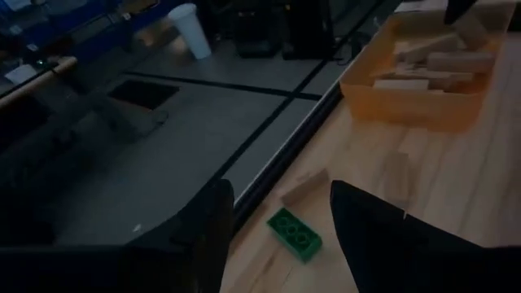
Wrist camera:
Input: how far do my fingers have to go to hit the green block, each way
[cm] Digits only. Count left and down and forward as positive.
Output: [-2.7, +14.4, +15.6]
